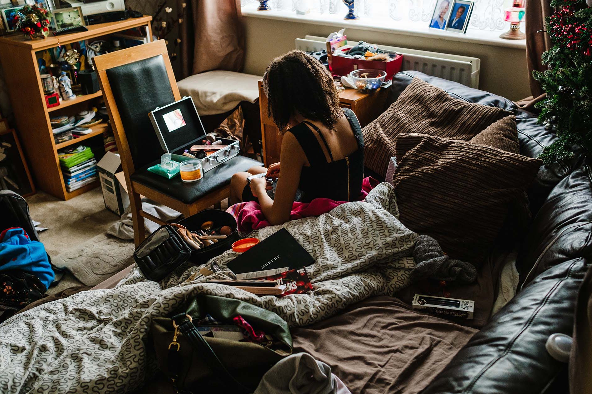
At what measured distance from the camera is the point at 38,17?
279 centimetres

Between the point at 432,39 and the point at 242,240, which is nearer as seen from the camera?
the point at 242,240

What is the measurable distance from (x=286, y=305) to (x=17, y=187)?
2.62m

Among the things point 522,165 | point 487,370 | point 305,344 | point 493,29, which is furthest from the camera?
point 493,29

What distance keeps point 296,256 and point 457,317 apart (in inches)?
20.5

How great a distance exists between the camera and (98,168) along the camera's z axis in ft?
9.74

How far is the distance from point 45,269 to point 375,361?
70.5 inches

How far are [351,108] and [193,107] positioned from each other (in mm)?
815

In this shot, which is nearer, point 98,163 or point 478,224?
point 478,224

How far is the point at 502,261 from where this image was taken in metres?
1.58

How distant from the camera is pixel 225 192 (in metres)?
2.28

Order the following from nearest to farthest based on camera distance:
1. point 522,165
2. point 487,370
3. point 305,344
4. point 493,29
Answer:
point 487,370, point 305,344, point 522,165, point 493,29

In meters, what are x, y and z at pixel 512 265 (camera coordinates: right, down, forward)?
(0.69, 0.22, 1.54)

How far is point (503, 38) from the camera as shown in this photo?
2500mm

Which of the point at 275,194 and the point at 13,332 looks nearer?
the point at 13,332

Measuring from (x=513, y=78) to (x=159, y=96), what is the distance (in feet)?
6.02

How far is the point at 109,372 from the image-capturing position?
1.14m

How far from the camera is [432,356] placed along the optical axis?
1196mm

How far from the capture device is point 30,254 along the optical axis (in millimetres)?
2276

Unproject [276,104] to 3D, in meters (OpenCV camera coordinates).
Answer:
(-0.07, -0.36, 1.85)

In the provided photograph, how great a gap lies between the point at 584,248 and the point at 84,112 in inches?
119

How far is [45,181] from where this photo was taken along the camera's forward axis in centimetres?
320

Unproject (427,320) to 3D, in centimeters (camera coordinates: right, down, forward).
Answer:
(36, 34, 132)
